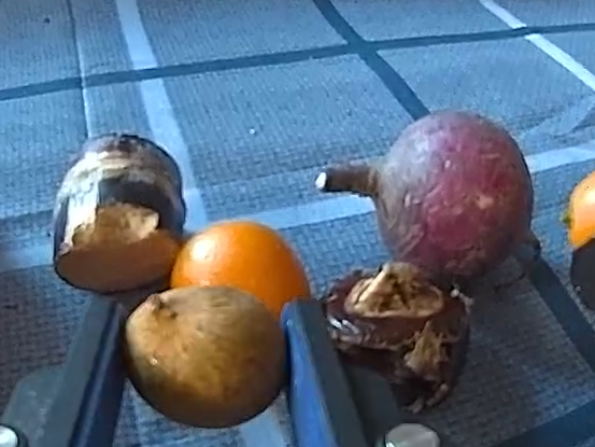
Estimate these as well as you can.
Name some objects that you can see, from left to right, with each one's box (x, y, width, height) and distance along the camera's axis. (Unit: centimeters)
- purple round radish: [317, 111, 216, 170], 16.7 cm
- dark brown water chestnut: [323, 262, 147, 152], 15.3 cm

